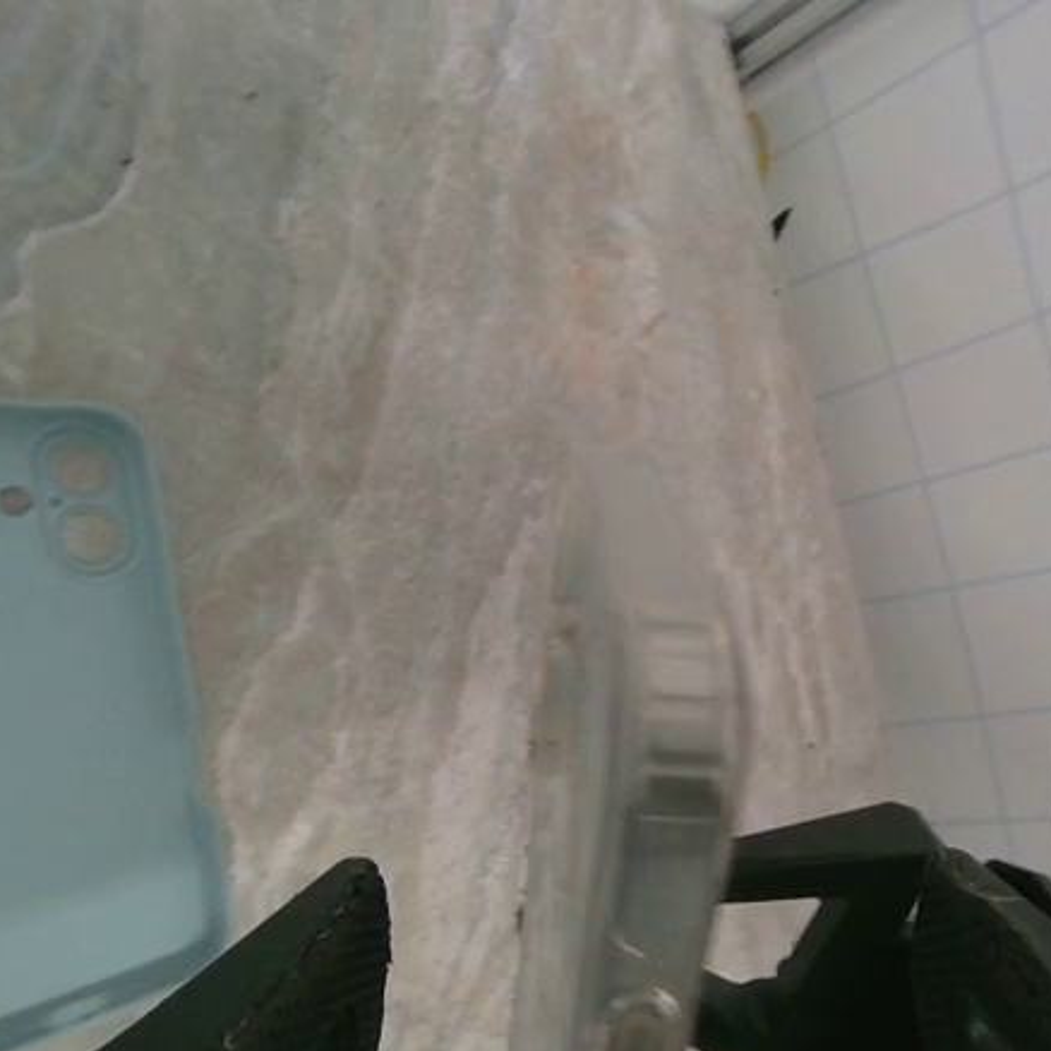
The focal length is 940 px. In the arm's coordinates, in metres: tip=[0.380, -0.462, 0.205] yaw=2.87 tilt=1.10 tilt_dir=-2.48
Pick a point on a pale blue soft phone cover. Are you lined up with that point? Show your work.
Pale blue soft phone cover: pixel (49, 841)
Spot straight below the gripper: (26, 899)
Offset right in the picture ≈ 0.003 m
Offset up in the picture ≈ 0.013 m
Picture right, in the arm's axes = (cos(yaw), sin(yaw)) = (cos(2.87), sin(2.87)) = (-0.963, 0.268)
Picture up, in the arm's axes = (-sin(yaw), cos(yaw)) = (-0.268, -0.963)
Move = offset right · picture right + offset up · picture up = 0.003 · (-0.963, 0.268) + 0.013 · (-0.268, -0.963) = (-0.006, -0.012) m
Target = tip + move = (0.380, -0.462) + (-0.006, -0.012) = (0.374, -0.474) m
Length of the move = √((-0.006)² + (-0.012)²) = 0.013 m
Lined up (within 0.02 m)? 0.013 < 0.02, so yes
